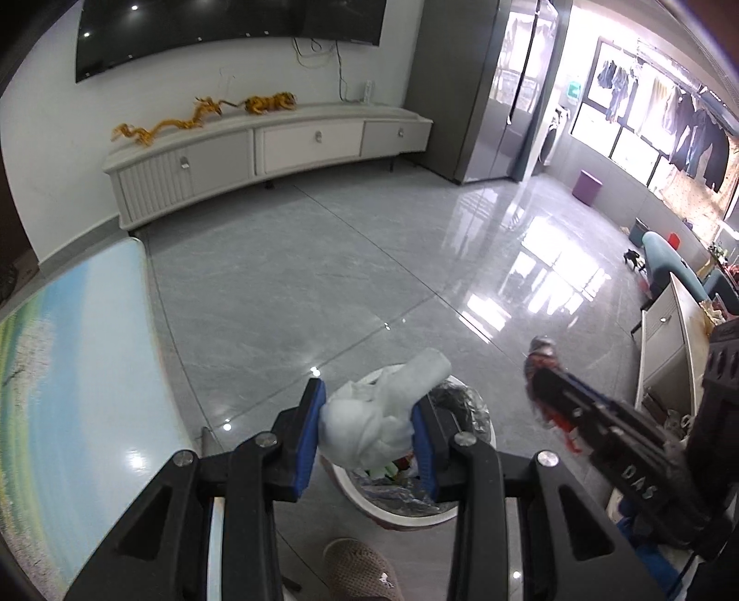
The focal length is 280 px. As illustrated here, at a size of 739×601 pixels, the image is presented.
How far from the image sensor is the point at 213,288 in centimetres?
83.2

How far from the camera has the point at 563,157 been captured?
2.647 meters

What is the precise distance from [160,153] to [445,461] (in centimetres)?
119.2

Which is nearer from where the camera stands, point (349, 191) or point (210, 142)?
point (210, 142)

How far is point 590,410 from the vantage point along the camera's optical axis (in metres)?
0.099

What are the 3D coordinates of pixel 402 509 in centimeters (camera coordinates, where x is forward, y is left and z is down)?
(28.8, -4.6, 24.6)

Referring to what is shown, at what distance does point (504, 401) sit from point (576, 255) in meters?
1.351

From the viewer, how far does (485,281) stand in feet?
3.476

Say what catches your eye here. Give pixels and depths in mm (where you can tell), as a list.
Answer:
- bin (473, 410): 384 mm
- slipper (356, 571)

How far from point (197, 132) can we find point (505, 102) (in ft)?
5.891

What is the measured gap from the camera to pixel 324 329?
2.607ft

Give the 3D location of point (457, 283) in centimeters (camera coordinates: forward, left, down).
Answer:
(102.2, -34.2, -10.7)

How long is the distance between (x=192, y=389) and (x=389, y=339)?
0.558m

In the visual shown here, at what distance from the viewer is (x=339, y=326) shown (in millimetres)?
814

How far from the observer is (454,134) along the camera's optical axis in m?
1.500

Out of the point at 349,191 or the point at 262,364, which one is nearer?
the point at 262,364

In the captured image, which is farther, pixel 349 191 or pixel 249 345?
pixel 349 191

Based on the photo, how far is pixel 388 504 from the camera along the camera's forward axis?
0.961 ft
